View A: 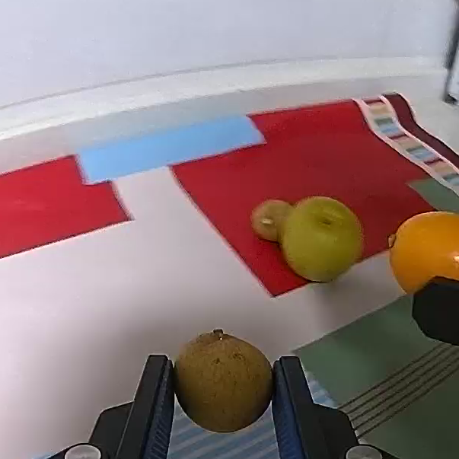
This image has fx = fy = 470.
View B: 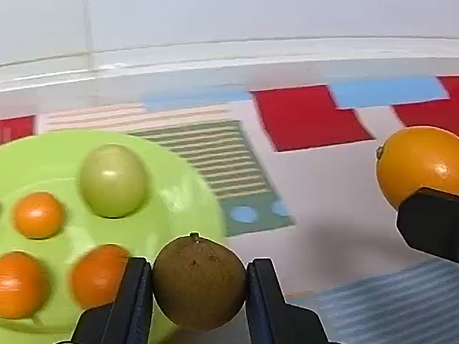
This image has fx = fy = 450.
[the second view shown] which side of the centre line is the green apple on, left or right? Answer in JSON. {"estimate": "left"}
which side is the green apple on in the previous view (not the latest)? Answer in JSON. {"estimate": "right"}
